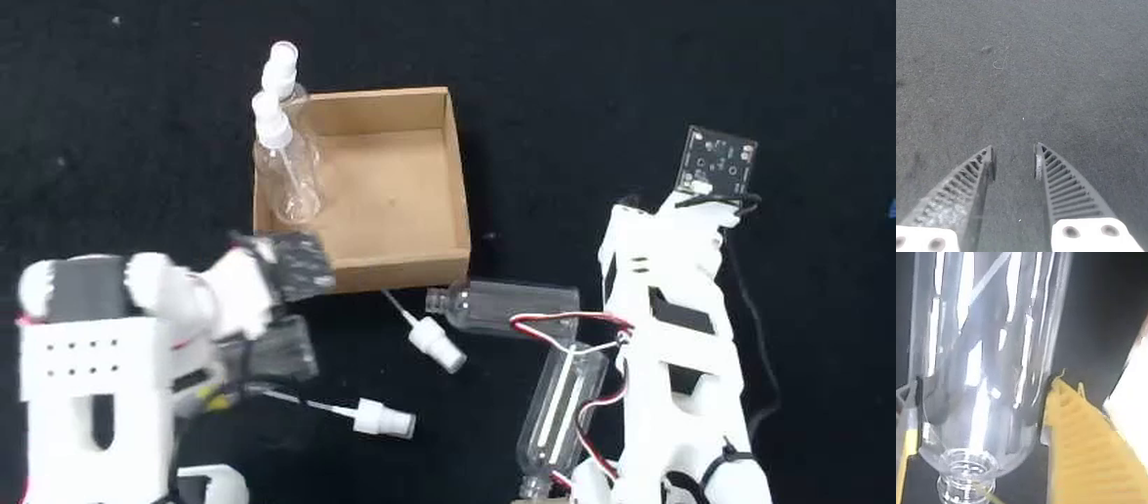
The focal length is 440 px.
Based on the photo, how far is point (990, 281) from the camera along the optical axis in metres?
0.104

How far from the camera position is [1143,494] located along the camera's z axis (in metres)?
0.097

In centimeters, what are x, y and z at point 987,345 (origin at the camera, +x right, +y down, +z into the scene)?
(-0.9, -0.8, 11.1)

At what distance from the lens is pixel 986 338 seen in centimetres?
11.1

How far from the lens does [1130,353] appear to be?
223mm

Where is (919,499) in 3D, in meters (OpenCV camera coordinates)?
(-0.062, 0.072, 0.269)

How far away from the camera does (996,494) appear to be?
0.268 m

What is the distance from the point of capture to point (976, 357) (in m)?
0.113

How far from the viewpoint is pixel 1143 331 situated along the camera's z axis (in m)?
0.218

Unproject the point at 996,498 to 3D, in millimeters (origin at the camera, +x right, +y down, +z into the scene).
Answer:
(-16, 70, 269)

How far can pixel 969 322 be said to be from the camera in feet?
0.358

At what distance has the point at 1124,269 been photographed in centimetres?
20.5
